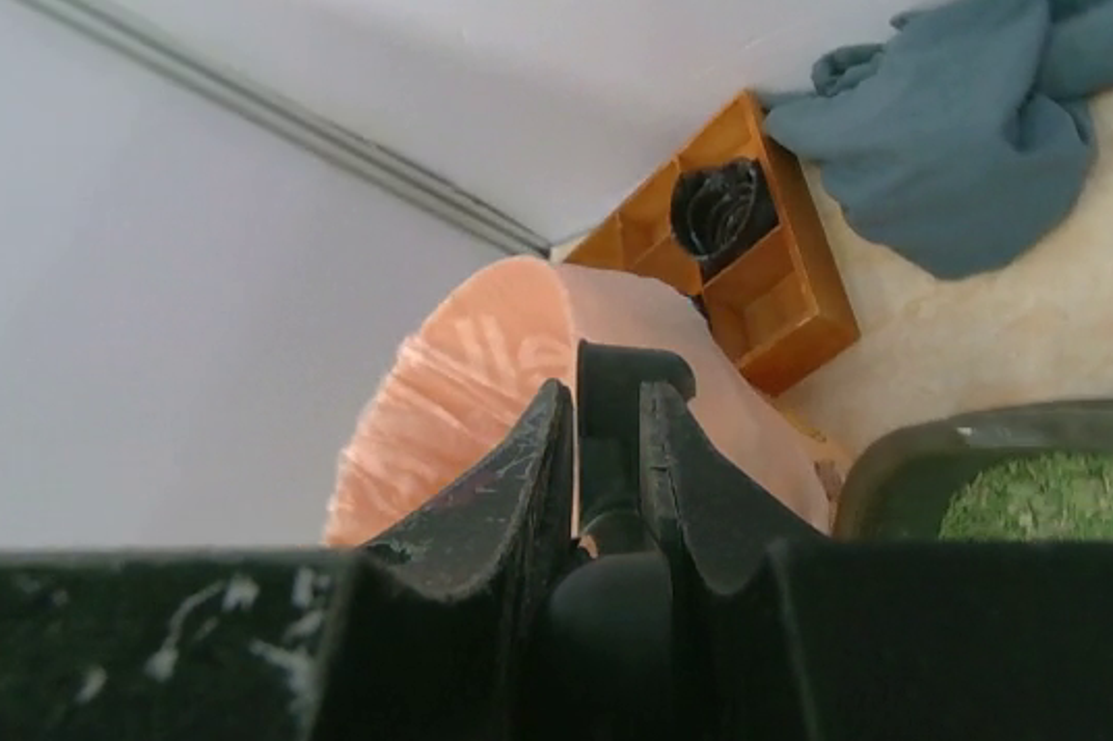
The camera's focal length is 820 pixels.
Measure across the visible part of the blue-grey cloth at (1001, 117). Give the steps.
Real size ≈ 15.8 cm
Edges: (908, 12), (1074, 200)
Apparent size = √((1074 - 908)² + (200 - 12)²) = 251 px
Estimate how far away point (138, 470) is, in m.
0.731
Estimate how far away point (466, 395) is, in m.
0.496
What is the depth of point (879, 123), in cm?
50.4
